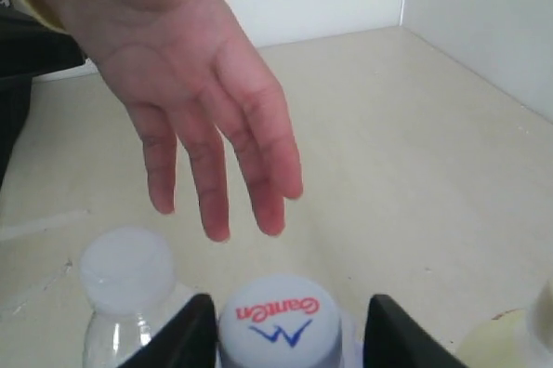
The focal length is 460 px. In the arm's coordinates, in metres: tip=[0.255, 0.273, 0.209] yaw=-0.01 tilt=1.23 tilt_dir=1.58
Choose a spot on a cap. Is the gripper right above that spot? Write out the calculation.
Cap: pixel (280, 339)
Where the gripper would land: (294, 326)
Offset right in the picture ≈ -0.003 m
Offset up in the picture ≈ -0.006 m
Picture right, in the arm's axes = (cos(yaw), sin(yaw)) = (cos(-0.01), sin(-0.01)) = (1.000, -0.010)
Picture up, in the arm's axes = (-sin(yaw), cos(yaw)) = (0.010, 1.000)
Move = offset right × picture right + offset up × picture up = -0.003 × (1.000, -0.010) + (-0.006) × (0.010, 1.000) = (-0.003, -0.006) m
Goal = tip + move = (0.255, 0.273) + (-0.003, -0.006) = (0.252, 0.267) m
Distance to move = √((-0.003)² + (-0.006)²) = 0.007 m
Lined up (within 0.02 m)? 0.007 < 0.02, so yes
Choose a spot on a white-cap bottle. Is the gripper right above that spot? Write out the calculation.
White-cap bottle: pixel (125, 269)
Where the gripper would land: (294, 326)
Offset right in the picture ≈ -0.061 m
Offset up in the picture ≈ 0.041 m
Picture right, in the arm's axes = (cos(yaw), sin(yaw)) = (cos(-0.01), sin(-0.01)) = (1.000, -0.010)
Picture up, in the arm's axes = (-sin(yaw), cos(yaw)) = (0.010, 1.000)
Move = offset right × picture right + offset up × picture up = -0.061 × (1.000, -0.010) + 0.041 × (0.010, 1.000) = (-0.061, 0.042) m
Goal = tip + move = (0.255, 0.273) + (-0.061, 0.042) = (0.194, 0.315) m
Distance to move = √((-0.061)² + 0.042²) = 0.074 m
Lined up (within 0.02 m)? 0.074 ≥ 0.02, so no
